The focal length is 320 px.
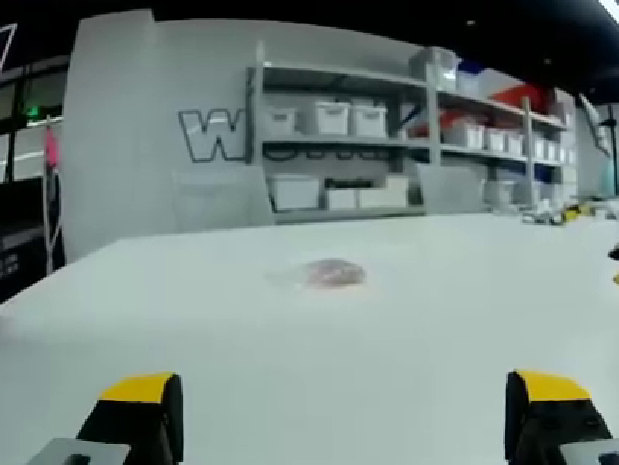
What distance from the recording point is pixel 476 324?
273mm

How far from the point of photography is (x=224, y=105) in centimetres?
270.5

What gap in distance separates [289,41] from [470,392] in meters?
3.307

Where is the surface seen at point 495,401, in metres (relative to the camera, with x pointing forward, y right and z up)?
(0.157, 0.113, -0.106)

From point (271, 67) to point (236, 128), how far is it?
76.5cm

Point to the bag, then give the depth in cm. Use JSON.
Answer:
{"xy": [333, 275], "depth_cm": 44.4}

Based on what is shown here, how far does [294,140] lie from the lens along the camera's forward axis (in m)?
2.361

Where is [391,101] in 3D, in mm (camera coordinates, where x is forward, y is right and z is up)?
(3178, 853, 1413)

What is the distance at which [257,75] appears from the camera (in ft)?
6.880

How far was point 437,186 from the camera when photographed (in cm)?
149.7

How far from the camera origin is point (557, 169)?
3.506m

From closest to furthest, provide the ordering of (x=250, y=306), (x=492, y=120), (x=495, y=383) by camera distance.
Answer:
(x=495, y=383)
(x=250, y=306)
(x=492, y=120)

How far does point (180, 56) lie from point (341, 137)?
169.0cm

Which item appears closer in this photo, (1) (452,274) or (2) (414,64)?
(1) (452,274)

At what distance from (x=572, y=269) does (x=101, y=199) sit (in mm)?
2983

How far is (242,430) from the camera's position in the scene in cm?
15.8

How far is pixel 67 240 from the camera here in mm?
2215

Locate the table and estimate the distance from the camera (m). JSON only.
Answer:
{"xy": [350, 389], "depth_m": 0.196}

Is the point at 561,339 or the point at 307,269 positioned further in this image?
the point at 307,269
